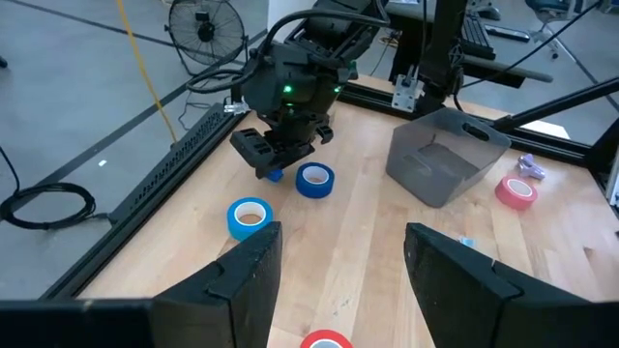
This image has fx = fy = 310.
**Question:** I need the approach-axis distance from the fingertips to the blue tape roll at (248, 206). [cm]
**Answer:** 30

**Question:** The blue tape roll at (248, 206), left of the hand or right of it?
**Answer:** left

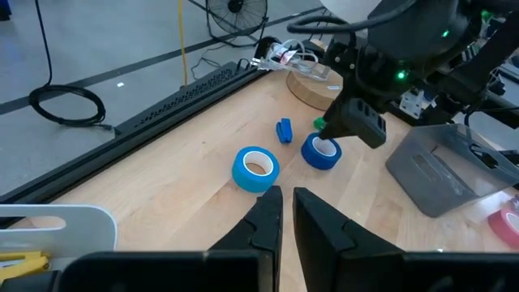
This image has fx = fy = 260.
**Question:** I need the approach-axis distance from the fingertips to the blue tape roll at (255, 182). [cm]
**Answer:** 21

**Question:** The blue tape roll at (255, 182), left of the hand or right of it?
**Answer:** left

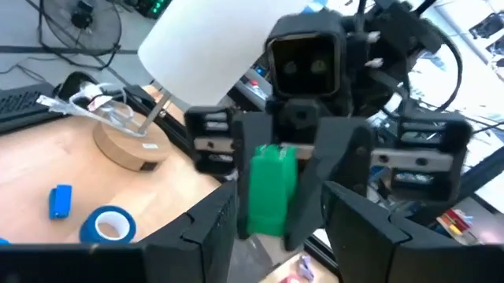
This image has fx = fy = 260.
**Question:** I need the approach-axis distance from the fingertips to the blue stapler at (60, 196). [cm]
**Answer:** 17

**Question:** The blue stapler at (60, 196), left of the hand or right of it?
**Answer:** left

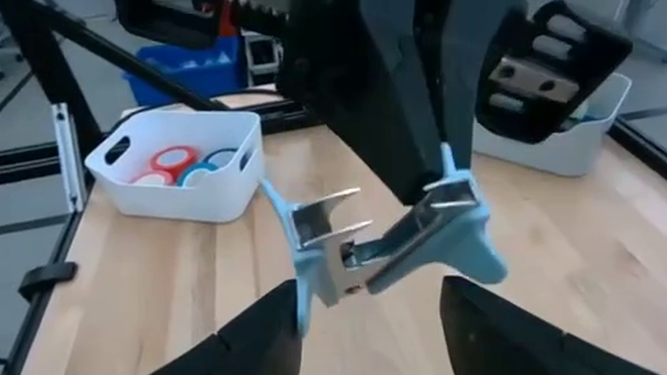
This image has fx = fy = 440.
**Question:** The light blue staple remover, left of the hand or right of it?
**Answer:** right

